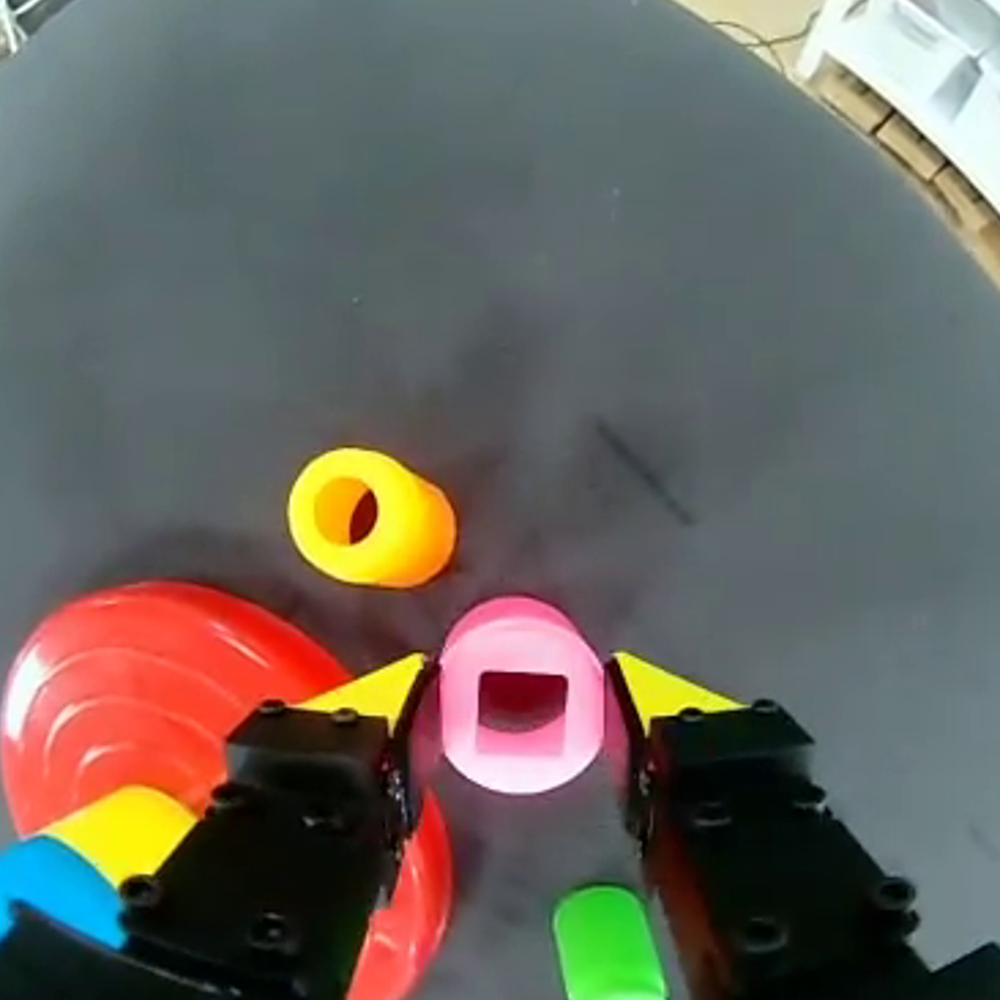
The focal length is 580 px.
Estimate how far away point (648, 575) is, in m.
0.16
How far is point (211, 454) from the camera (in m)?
0.16
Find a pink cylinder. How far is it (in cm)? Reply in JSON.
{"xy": [525, 692], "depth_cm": 10.7}
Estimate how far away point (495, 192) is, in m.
0.18
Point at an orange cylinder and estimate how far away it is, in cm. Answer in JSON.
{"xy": [403, 525], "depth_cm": 11.3}
